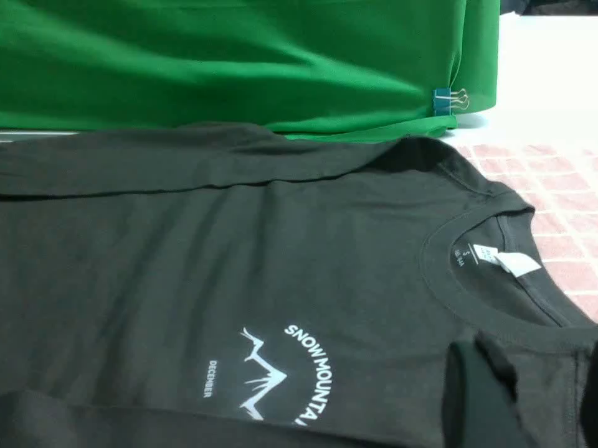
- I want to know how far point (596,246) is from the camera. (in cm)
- 45.1 cm
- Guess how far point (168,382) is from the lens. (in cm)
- 34.4 cm
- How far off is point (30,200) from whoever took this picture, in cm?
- 55.1 cm
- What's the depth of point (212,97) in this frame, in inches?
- 26.5 in
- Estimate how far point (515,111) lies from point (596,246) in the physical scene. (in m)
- 0.318 m
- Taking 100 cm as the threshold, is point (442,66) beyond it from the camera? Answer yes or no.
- no
